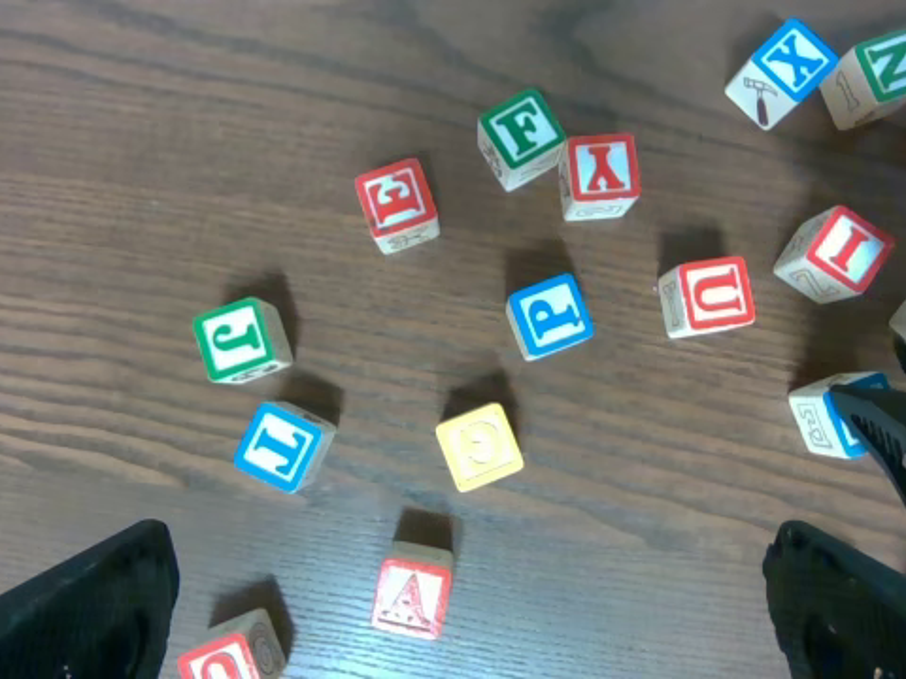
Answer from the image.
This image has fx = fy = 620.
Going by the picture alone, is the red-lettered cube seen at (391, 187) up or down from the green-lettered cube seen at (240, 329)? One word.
up

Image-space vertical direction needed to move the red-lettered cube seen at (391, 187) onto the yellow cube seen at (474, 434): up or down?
down

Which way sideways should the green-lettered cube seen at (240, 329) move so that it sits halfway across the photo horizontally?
right

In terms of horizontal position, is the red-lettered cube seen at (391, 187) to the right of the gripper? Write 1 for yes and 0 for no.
0

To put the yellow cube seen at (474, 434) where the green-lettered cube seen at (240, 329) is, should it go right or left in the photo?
left

